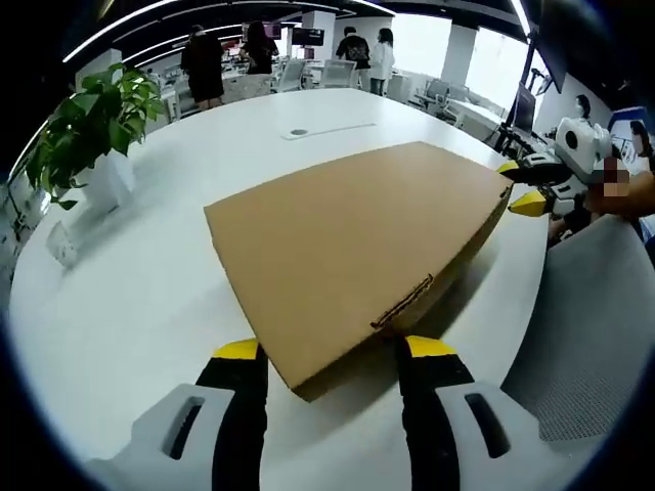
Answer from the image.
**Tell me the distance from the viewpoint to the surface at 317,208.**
Approximately 140 millimeters.

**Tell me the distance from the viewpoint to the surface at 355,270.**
Approximately 106 millimeters.

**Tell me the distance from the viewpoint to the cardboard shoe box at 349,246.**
Approximately 117 millimeters.

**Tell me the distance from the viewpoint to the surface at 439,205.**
Approximately 144 millimeters.

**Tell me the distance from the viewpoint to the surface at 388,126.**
Approximately 576 millimeters.

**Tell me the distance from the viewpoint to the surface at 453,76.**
Approximately 3163 millimeters.

